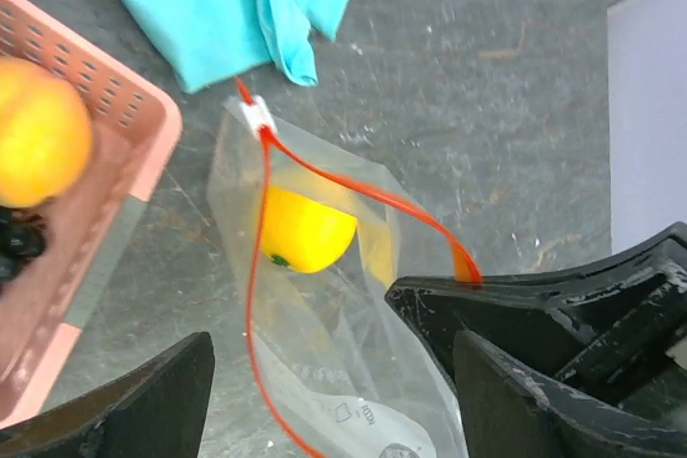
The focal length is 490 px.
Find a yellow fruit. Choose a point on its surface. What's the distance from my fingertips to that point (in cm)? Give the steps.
Where the fingertips would meet: at (331, 343), depth ≈ 14.9 cm
Yellow fruit: at (29, 134), depth ≈ 25.2 cm
Ahead = object depth - fingertip depth = 25.2 - 14.9 = 10.3 cm
Right of the fingertips ≈ -15.9 cm
Down from the fingertips ≈ -9.6 cm
Total distance = sqrt(ahead^2 + right^2 + down^2) = sqrt(10.3^2 + (-15.9)^2 + (-9.6)^2) = 21.2 cm
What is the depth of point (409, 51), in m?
0.508
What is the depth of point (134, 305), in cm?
35.4
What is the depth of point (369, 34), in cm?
47.9
